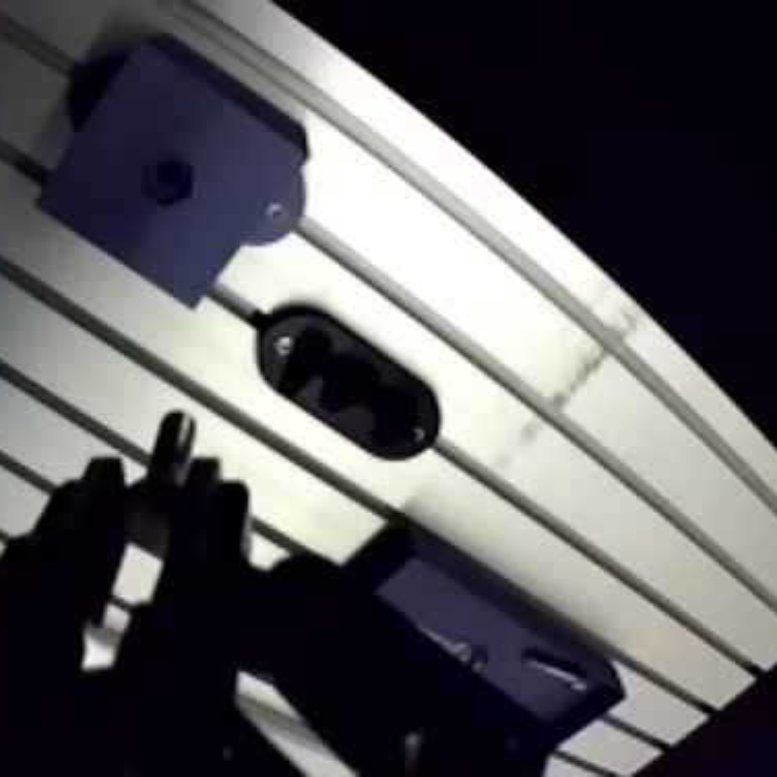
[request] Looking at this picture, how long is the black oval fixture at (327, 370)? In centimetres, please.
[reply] About 10.6 centimetres.
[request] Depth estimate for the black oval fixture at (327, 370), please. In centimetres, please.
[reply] Estimated at 36.6 centimetres.
